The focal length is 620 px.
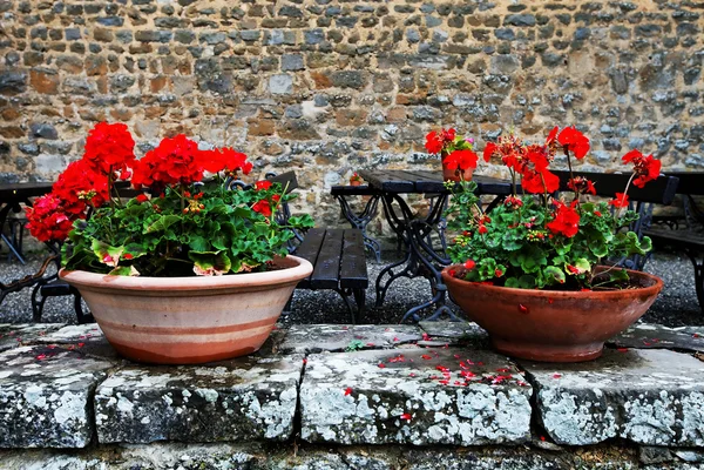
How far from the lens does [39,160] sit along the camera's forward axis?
5.75 metres

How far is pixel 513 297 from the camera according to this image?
1.48 meters

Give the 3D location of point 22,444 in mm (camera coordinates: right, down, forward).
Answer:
(-721, 459, 1359)

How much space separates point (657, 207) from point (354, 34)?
336 cm

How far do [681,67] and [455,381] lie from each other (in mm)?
5567

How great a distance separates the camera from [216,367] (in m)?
1.53

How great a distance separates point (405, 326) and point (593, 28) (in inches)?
191

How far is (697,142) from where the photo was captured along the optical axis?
593 centimetres

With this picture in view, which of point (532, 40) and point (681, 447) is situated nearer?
point (681, 447)

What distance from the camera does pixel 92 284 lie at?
1471mm

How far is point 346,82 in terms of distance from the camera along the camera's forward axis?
580 cm

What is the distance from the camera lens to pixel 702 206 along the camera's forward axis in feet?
19.8

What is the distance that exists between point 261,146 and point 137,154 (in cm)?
114

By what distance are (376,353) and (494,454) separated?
0.42 metres

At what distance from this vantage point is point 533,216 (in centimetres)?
157

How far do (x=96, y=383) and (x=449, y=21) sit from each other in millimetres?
5199

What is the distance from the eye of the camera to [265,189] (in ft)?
5.61

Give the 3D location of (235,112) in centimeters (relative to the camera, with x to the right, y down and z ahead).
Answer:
(-109, -114, 577)

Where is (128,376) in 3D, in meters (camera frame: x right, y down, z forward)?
(-0.52, 0.33, 1.45)

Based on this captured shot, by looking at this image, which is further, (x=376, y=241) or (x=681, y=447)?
(x=376, y=241)

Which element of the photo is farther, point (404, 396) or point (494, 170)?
point (494, 170)
